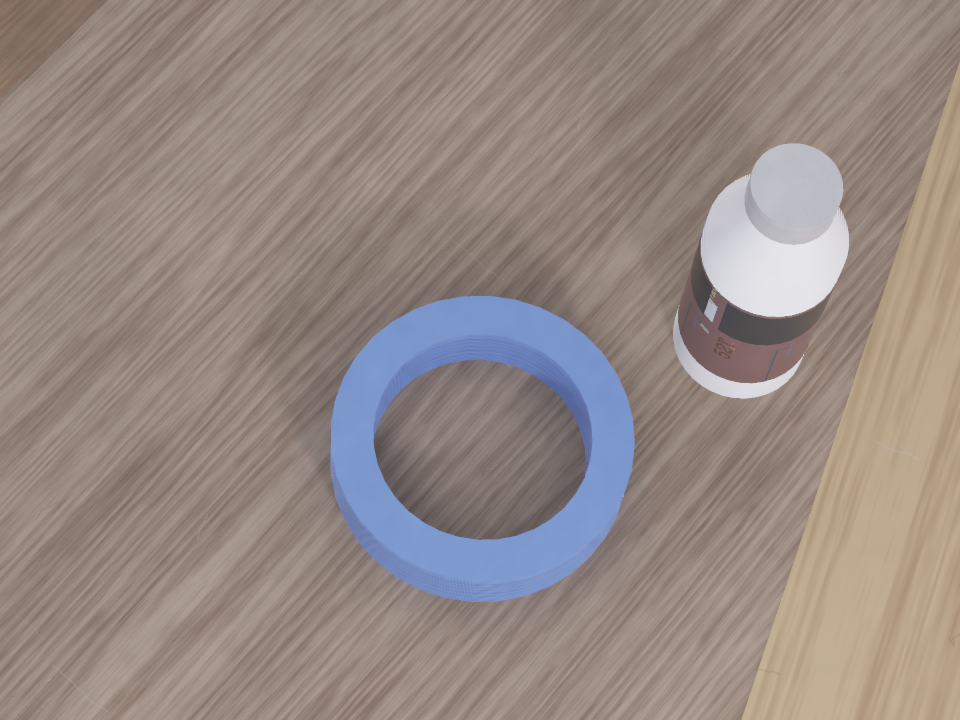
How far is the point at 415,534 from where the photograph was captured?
3.027 feet

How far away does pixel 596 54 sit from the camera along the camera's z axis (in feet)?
3.360

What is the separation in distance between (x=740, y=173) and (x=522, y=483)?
0.149 meters

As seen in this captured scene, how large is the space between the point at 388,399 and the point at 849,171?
0.197 meters

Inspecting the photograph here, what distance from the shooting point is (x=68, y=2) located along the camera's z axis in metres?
1.998

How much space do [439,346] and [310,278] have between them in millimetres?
60

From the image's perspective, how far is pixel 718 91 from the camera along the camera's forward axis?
102.1 centimetres

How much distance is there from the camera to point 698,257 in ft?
3.011

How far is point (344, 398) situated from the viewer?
94.0cm

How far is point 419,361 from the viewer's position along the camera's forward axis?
3.140 feet

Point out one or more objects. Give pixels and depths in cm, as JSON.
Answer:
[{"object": "bottle", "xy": [763, 273], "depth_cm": 88.6}]

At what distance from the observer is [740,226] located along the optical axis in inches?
34.78

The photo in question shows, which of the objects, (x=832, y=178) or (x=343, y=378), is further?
(x=343, y=378)

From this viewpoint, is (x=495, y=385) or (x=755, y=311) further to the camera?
(x=495, y=385)

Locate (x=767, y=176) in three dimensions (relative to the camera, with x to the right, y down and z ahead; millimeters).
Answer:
(92, -59, 868)

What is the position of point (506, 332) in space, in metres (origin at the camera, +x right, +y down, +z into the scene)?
(0.009, -0.010, 0.953)

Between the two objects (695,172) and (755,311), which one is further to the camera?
(695,172)

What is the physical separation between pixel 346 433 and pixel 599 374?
91 mm
